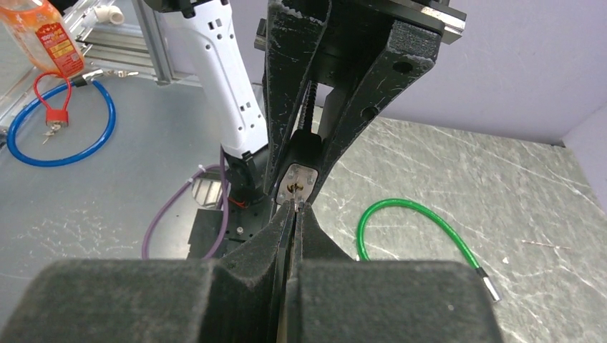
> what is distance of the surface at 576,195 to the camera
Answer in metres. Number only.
0.688
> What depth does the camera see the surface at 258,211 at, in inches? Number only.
21.5
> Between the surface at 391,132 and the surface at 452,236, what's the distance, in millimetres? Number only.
266
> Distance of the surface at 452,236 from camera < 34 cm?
no
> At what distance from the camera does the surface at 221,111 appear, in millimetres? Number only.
409
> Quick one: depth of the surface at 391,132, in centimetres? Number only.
72.2
